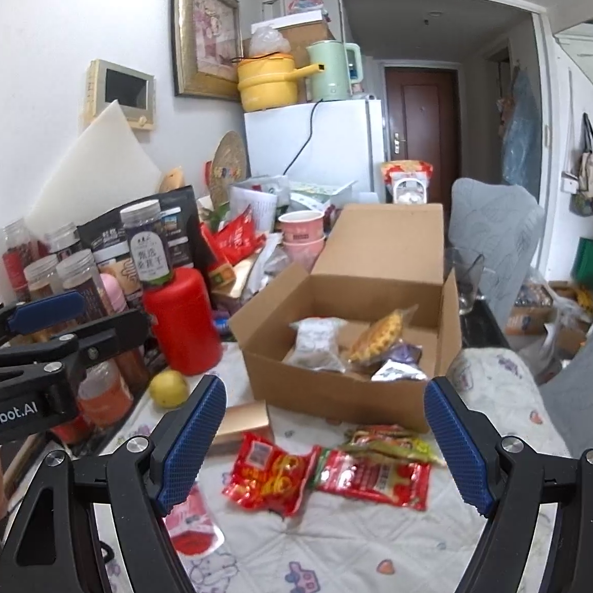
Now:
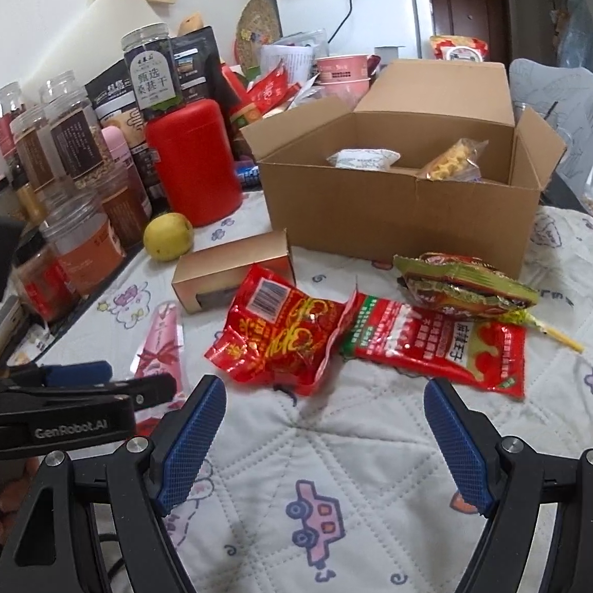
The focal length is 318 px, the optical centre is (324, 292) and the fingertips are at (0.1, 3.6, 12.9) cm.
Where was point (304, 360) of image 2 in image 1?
[287, 497]
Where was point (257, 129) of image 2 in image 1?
[239, 318]
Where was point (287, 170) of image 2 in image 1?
[263, 361]
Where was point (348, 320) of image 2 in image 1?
[312, 468]
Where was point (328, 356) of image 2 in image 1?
[302, 494]
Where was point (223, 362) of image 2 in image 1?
[234, 496]
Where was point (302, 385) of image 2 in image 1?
[287, 511]
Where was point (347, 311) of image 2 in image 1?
[311, 463]
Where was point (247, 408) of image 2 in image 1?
[254, 524]
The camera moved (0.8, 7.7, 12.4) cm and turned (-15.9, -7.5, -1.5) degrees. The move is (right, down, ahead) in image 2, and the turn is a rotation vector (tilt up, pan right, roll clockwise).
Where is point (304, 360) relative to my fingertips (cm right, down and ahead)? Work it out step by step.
Same point in image 1: (287, 497)
Lens distortion: too large to triangulate
Depth ≈ 17.4 cm
Right of the camera = (x - centre x) · depth / focal length = (304 - 324) · 17.4 / 318 = -1.1 cm
Down from the camera = (y - centre y) · depth / focal length = (360 - 292) · 17.4 / 318 = 3.7 cm
From the fingertips = (right, down, depth) - fingertips = (-1.1, 3.7, 17.4) - (0.1, 3.6, 12.9) = (-1.2, 0.1, 4.5) cm
Between the fingers? no
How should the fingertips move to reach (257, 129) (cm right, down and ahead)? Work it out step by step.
Same point in image 1: (239, 318)
Lens distortion: too large to triangulate
Depth ≈ 27.0 cm
Right of the camera ≈ -6.4 cm
Down from the camera ≈ -15.5 cm
From the fingertips = (right, down, depth) - fingertips = (-6.4, -15.5, 27.0) - (0.1, 3.6, 12.9) = (-6.5, -19.1, 14.1) cm
Between the fingers? no
